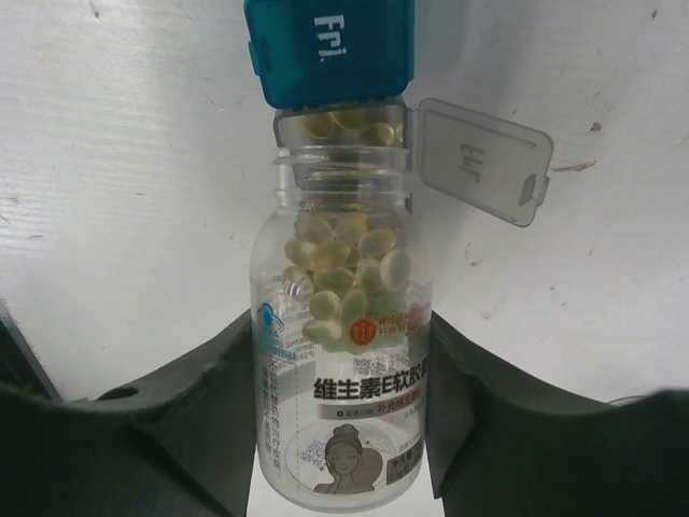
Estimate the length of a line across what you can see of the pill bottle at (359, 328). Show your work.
Real size ≈ 4.6 cm
Edge pixels: (253, 328), (429, 328)
Apparent size = 429 - 253 = 176 px
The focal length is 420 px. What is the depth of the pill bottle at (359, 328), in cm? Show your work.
Depth = focal length * real size / apparent size = 420 * 4.6 / 176 = 11.0 cm
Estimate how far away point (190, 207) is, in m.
0.161
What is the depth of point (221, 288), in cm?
19.4
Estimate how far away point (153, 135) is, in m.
0.140
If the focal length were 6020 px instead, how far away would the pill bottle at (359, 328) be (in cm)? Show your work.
Depth = focal length * real size / apparent size = 6020 * 4.6 / 176 = 157.3 cm
